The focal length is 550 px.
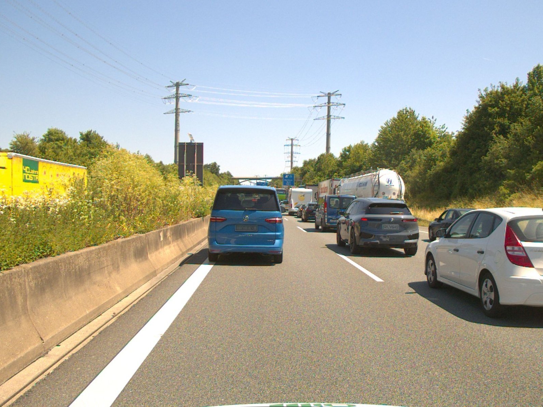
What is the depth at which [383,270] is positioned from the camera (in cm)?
1261

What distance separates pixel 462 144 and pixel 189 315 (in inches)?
2017

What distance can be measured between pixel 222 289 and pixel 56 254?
130 inches

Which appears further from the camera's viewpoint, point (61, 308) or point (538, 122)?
point (538, 122)

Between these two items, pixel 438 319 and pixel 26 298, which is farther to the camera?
pixel 438 319

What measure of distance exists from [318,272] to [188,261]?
3.89 metres

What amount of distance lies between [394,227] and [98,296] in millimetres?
10238

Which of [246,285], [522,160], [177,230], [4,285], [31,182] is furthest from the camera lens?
[522,160]

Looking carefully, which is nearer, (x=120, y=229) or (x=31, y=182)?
(x=120, y=229)

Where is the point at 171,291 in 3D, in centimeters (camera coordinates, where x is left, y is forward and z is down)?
(167, 918, 140)

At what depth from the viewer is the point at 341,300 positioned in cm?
866

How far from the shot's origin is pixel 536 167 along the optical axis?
40.6m

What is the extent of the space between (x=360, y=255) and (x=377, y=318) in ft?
29.2

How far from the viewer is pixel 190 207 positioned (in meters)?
20.8

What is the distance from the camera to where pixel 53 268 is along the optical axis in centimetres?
632

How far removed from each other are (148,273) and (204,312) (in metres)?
3.51

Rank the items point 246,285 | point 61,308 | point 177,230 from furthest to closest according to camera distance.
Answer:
point 177,230
point 246,285
point 61,308

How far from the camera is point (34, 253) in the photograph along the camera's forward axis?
6262 mm

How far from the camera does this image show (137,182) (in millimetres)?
11032

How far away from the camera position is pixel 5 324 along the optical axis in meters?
5.05

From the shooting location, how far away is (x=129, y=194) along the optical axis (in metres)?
11.2

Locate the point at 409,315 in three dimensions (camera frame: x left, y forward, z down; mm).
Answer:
(-1896, 7518, 1469)

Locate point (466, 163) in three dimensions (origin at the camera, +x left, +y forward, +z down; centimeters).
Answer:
(-1916, 5355, -376)
